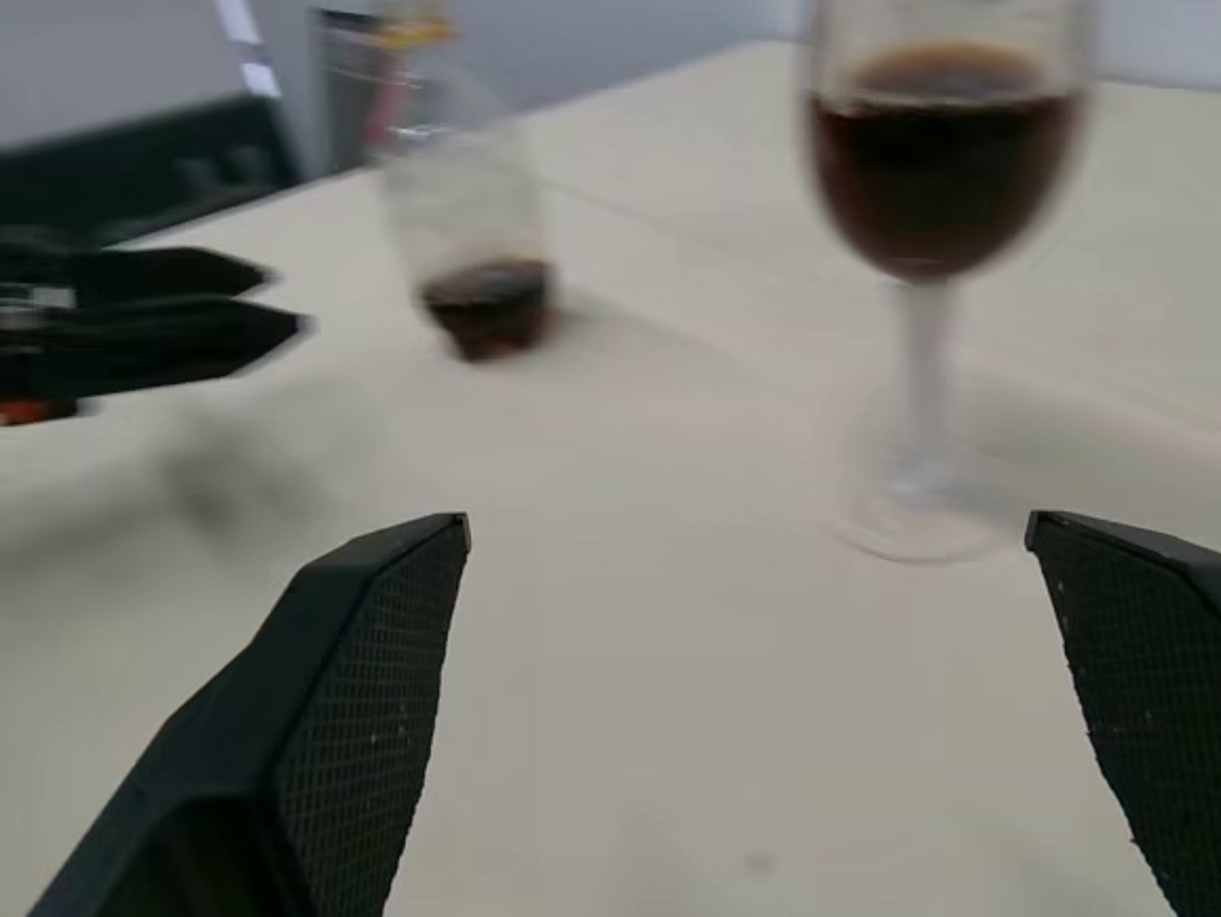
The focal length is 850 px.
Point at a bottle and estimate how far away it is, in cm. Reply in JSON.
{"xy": [461, 191], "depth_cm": 36.0}
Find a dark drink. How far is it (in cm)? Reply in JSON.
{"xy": [491, 307], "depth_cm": 38.9}
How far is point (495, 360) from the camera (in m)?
0.403
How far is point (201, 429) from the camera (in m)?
0.382
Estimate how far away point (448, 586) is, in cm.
9.5
